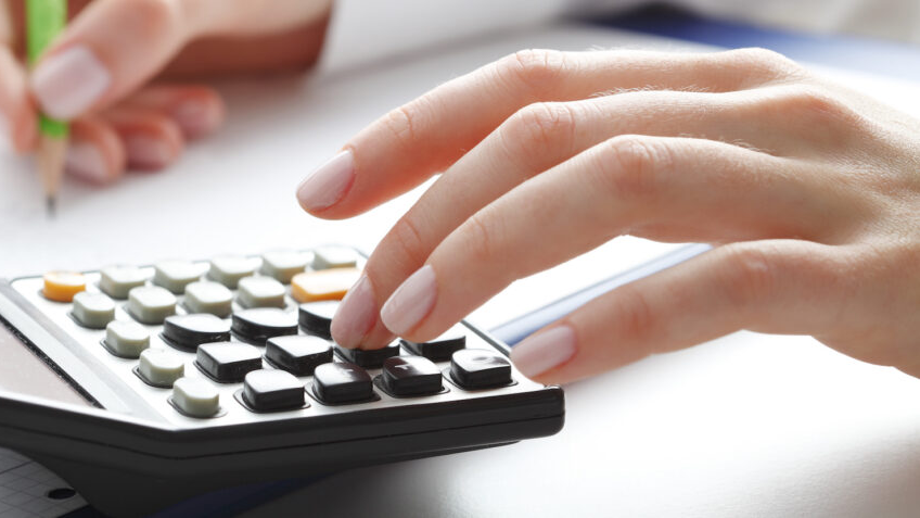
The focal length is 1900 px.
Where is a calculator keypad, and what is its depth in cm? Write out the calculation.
Position in the image: (255, 339)
Edges: (15, 289), (535, 386)
Size in the image = √((535 - 15)² + (386 - 289)²) = 529 px
Real size ≈ 8.7 cm
Depth = focal length × real size / size in the image = 1900 × 8.7 / 529 = 31.2 cm
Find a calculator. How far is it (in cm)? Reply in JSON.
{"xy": [168, 368], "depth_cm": 29.7}
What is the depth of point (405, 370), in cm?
29.8
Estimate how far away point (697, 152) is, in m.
0.30
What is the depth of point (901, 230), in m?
0.31
